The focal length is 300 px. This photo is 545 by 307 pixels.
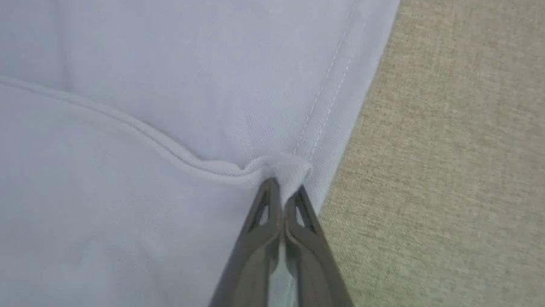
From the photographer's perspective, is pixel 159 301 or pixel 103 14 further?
pixel 103 14

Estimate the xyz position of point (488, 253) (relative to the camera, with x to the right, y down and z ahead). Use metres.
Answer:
(0.083, 0.039, 0.112)

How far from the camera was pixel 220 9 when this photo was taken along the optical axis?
0.132 meters

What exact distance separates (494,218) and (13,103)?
206 mm

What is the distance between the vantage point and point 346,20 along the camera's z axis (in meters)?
0.128

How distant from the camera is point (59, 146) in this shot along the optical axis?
0.123 metres

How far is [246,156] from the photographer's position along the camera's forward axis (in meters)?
0.119

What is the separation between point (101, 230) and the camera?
4.59 inches

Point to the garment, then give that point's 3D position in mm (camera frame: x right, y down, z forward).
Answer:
[96,96], at (-76, -25, 127)

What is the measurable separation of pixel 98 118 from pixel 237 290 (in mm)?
100

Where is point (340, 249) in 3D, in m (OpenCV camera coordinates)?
(0.026, 0.037, 0.113)

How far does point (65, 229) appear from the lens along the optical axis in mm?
117

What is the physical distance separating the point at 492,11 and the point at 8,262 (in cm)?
23.5

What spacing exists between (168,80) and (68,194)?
6.2 centimetres

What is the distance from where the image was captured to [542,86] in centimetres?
12.5

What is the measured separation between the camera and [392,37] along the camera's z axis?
0.130m
